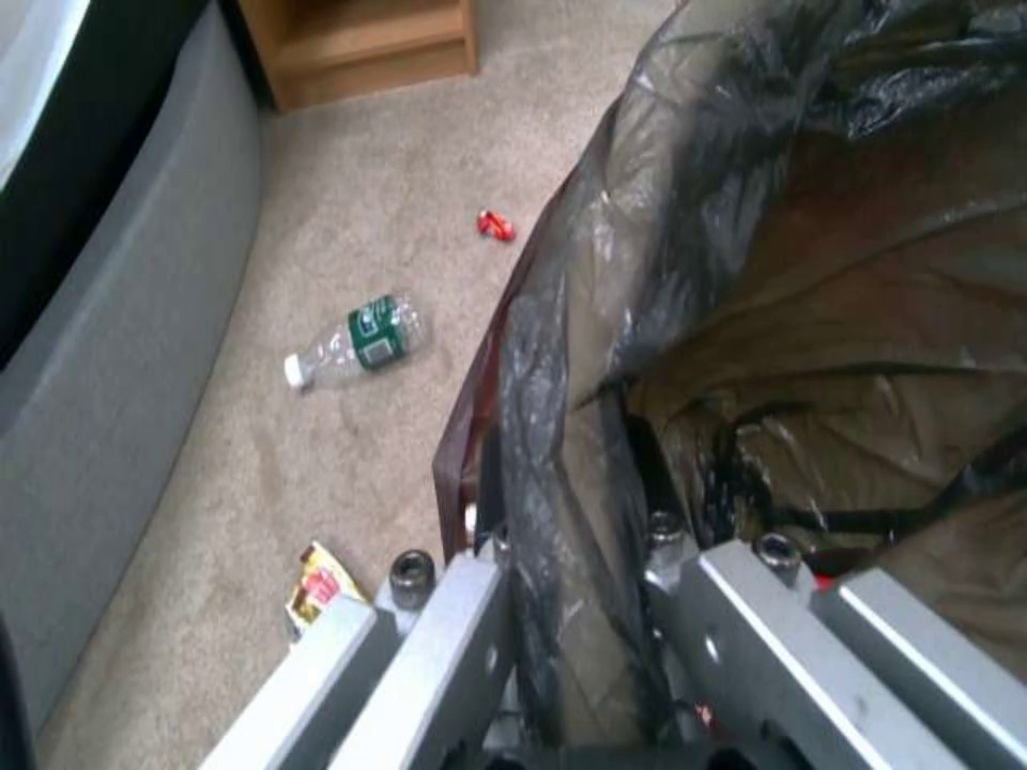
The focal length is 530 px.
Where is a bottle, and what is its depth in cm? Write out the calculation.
Pixel: (383, 329)
Opposite edges: (287, 379), (419, 313)
Apparent size = √((419 − 287)² + (379 − 313)²) = 148 px
Physical size ≈ 18.6 cm
Depth = focal length × physical size ÷ apparent size = 530 × 18.6 ÷ 148 = 66.6 cm
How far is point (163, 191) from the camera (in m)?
0.654
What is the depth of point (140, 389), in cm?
61.1
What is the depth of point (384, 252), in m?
0.833
